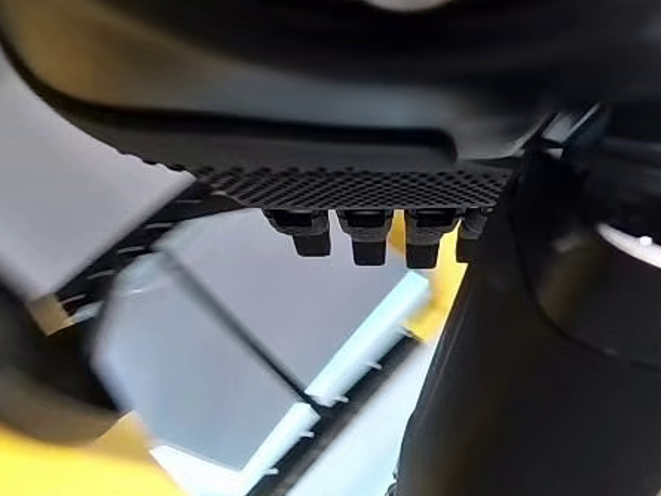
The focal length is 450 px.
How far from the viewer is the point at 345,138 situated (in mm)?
63

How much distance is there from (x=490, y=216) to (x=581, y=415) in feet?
0.11

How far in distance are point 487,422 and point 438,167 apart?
41mm

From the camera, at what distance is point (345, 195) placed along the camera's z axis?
94 millimetres

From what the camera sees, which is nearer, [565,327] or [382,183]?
[565,327]

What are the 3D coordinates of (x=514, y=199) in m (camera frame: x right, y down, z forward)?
(0.027, -0.007, 0.063)

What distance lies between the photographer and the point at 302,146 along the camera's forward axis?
0.07 meters

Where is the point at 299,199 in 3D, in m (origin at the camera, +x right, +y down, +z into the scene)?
(-0.006, -0.010, 0.098)

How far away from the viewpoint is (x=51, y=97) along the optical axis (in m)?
0.07

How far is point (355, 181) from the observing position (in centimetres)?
8.7

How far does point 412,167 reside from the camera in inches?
2.60

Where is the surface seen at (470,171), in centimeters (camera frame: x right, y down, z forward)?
(2.3, -1.3, 7.3)

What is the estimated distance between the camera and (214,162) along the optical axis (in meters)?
0.08

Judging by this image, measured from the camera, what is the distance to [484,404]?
0.07m

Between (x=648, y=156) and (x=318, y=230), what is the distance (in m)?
0.10

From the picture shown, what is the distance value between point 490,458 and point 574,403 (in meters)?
0.02

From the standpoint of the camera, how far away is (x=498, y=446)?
0.219ft

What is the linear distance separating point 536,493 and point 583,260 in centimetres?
4.1

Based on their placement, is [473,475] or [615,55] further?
[473,475]

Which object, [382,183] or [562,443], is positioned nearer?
[562,443]

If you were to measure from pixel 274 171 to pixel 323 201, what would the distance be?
2.2cm
